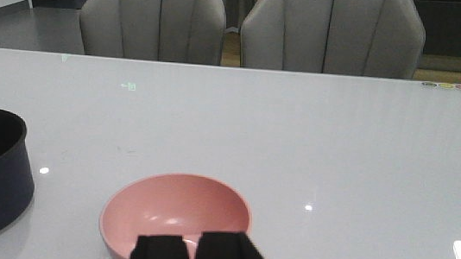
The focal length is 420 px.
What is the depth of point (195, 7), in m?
1.331
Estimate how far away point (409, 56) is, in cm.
110.1
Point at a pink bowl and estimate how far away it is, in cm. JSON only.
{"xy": [183, 205], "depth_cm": 43.4}
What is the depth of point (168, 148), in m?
0.603
